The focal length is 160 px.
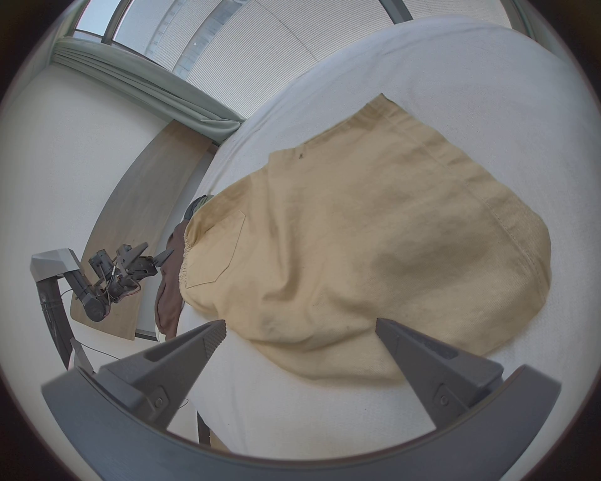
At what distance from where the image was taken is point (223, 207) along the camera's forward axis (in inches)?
10.73

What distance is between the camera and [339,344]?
0.333ft

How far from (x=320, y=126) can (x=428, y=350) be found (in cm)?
30.5

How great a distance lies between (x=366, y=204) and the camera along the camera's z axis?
13.2 cm

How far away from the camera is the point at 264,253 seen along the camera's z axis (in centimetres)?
16.4

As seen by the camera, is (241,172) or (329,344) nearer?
(329,344)

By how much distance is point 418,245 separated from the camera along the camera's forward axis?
0.09 metres

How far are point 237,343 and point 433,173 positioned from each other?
0.872 feet

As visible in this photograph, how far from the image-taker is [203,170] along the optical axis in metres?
1.05

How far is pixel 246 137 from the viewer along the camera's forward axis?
571 millimetres

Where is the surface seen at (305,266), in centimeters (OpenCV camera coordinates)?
(0.6, 2.2, 14.0)

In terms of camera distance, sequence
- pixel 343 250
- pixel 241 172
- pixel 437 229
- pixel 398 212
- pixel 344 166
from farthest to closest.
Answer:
pixel 241 172
pixel 344 166
pixel 343 250
pixel 398 212
pixel 437 229

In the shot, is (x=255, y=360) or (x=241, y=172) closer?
(x=255, y=360)

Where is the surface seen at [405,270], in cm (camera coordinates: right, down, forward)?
(7.0, 1.9, 9.4)

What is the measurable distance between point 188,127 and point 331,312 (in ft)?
5.17

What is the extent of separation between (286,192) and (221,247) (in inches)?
5.32

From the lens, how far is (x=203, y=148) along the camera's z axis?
1.06 m

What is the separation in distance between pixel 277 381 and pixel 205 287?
0.15 meters

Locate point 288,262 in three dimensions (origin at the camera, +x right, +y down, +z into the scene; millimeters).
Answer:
(-9, 18, 137)

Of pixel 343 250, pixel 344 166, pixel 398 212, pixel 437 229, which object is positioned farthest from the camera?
pixel 344 166

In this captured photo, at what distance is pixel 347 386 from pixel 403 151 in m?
0.20

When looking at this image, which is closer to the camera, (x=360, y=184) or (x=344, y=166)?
(x=360, y=184)

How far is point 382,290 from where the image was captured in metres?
0.10
